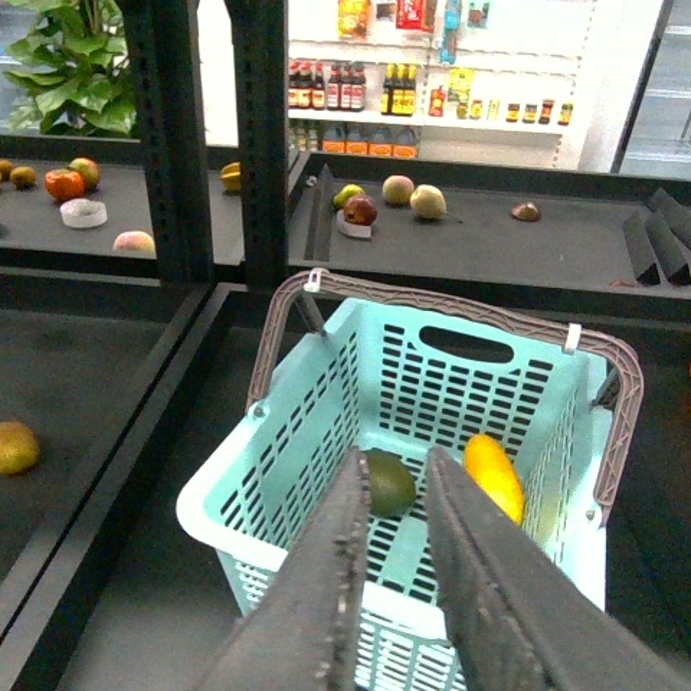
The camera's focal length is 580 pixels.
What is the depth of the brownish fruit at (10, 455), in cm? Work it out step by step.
Real span: about 6.7 cm
Endpoints: (0, 422), (17, 474)
Span in pixels = sqrt((17 - 0)^2 + (474 - 422)^2) = 55 px
Distance from the camera = focal length * real span / span in pixels = 580 * 6.7 / 55 = 70.7 cm
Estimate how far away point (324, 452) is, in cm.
63.4
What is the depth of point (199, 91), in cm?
83.9
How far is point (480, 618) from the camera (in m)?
0.070
